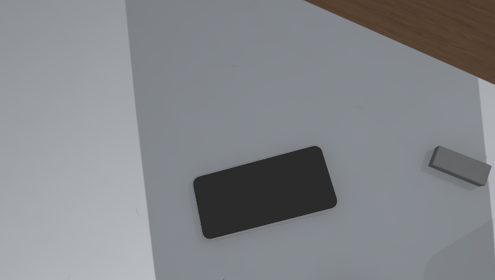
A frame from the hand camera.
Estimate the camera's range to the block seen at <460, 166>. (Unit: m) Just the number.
0.294
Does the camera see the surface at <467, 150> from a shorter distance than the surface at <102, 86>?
yes
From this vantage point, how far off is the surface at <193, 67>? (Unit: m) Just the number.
0.373
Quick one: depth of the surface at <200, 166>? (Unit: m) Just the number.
0.342
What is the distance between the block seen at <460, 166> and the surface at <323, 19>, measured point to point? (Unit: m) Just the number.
0.215
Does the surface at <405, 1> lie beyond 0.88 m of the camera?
yes
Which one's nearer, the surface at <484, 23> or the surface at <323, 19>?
surface at <323, 19>
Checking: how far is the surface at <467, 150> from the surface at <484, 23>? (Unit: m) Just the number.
1.335
